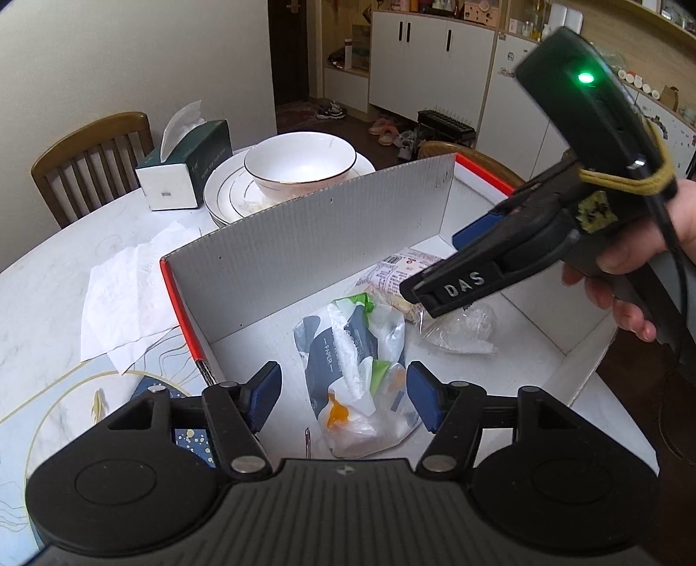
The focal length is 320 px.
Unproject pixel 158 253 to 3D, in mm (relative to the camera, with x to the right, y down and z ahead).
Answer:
(-218, -44, 339)

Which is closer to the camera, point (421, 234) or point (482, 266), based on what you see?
point (482, 266)

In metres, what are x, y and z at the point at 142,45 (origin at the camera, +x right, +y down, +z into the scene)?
(-0.628, -0.763, 0.648)

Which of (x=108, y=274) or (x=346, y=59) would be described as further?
(x=346, y=59)

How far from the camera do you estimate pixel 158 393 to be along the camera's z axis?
0.086m

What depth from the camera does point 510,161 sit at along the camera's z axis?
1600 millimetres

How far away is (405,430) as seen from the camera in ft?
0.692

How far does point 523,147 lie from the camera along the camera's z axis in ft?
4.875

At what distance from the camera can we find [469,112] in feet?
5.382

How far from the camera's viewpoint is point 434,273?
164 millimetres

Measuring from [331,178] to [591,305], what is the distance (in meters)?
0.257

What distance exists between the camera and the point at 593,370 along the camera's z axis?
0.134 meters

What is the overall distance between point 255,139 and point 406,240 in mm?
1083

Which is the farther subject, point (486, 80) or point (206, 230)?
point (486, 80)

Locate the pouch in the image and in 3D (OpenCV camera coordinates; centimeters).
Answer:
(355, 370), at (0.7, 4.9, 19.4)

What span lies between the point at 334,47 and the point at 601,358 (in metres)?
3.049

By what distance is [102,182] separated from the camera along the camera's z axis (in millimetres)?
842

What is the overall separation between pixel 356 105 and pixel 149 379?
2722 mm
